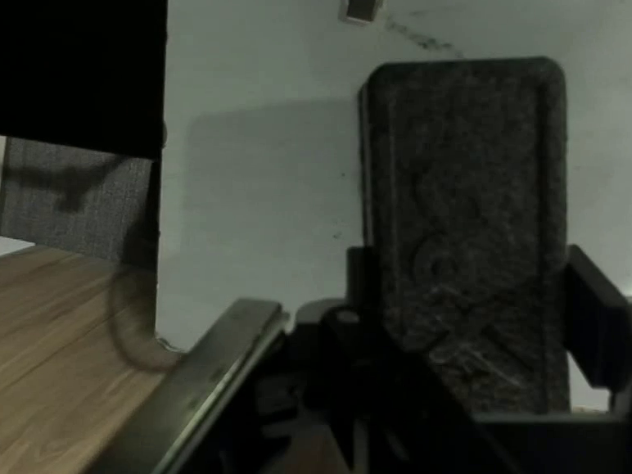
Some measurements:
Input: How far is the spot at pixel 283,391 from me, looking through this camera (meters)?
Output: approx. 0.116 m
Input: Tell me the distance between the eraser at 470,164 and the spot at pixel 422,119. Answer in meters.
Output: approx. 0.017 m
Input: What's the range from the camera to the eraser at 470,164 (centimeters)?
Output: approx. 14.8 cm
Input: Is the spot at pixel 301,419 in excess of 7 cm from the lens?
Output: yes
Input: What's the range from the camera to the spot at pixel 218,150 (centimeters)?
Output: approx. 22.7 cm
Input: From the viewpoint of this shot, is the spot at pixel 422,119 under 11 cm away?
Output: no
